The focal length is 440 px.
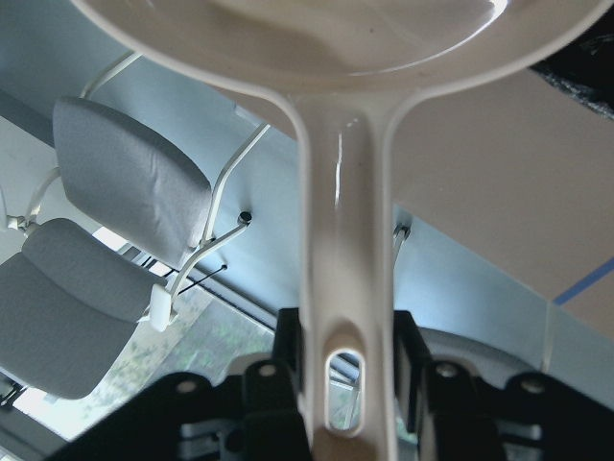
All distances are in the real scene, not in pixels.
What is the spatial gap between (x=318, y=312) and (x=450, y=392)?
0.177ft

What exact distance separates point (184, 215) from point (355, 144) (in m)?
1.06

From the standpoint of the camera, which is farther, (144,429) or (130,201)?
(130,201)

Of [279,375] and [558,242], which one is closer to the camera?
[279,375]

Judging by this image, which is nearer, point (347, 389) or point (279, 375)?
point (279, 375)

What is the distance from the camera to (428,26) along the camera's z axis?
0.542ft

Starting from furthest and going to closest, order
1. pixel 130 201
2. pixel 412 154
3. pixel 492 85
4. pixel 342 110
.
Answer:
pixel 130 201 > pixel 412 154 > pixel 492 85 > pixel 342 110

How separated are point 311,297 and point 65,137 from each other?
4.062ft

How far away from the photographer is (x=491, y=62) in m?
0.14

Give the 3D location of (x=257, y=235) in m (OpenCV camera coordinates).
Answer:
(-0.199, 0.024, 1.648)

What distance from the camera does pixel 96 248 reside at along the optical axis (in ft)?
4.45

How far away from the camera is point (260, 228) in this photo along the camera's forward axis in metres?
1.62

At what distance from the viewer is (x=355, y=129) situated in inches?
5.48

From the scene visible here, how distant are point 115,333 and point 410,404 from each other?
1.38 m

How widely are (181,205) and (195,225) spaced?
6.4 centimetres

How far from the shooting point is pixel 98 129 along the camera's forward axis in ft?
3.62

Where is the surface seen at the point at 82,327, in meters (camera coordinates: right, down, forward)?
(-0.664, 0.284, 1.290)

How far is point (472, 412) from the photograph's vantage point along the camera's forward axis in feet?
0.30

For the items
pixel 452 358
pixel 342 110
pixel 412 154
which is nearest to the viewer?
pixel 452 358

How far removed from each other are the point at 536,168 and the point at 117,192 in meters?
1.09

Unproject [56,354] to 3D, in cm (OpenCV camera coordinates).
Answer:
(-71.2, 35.0, 123.6)

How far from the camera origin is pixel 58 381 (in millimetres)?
1216

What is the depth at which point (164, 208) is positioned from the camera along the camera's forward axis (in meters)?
1.16
